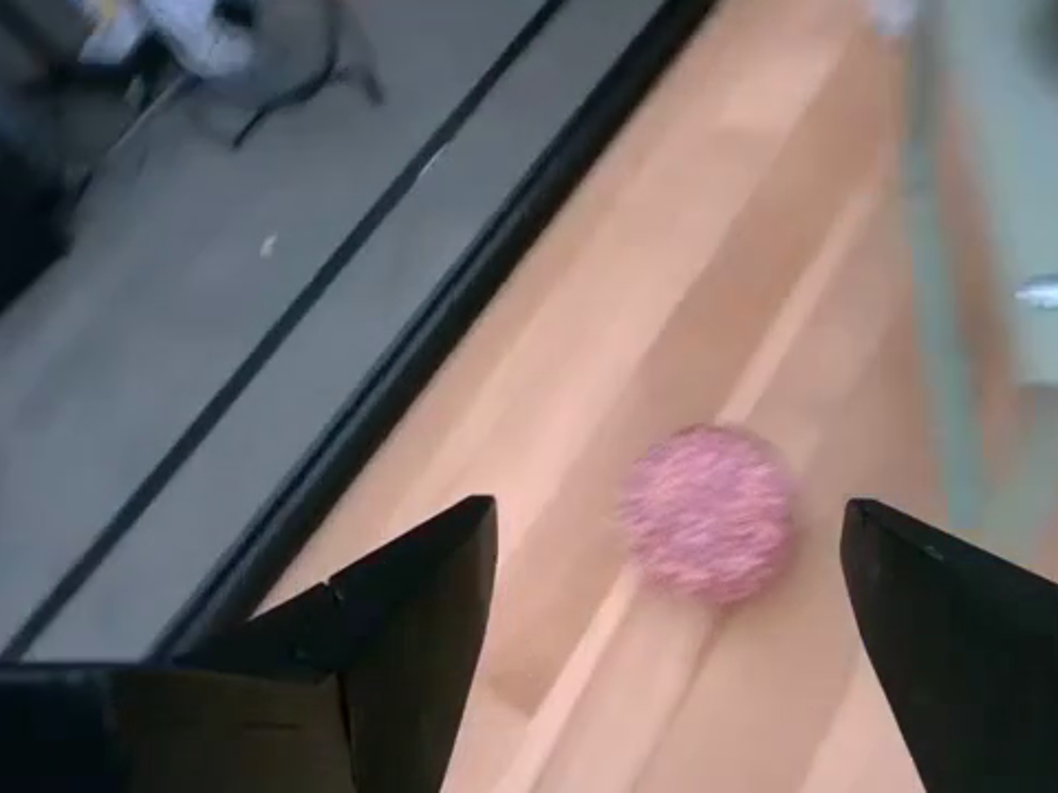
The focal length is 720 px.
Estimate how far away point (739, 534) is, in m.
0.244
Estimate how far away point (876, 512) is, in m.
0.099
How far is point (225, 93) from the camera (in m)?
2.100
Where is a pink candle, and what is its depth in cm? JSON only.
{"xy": [706, 512], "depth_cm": 25.1}
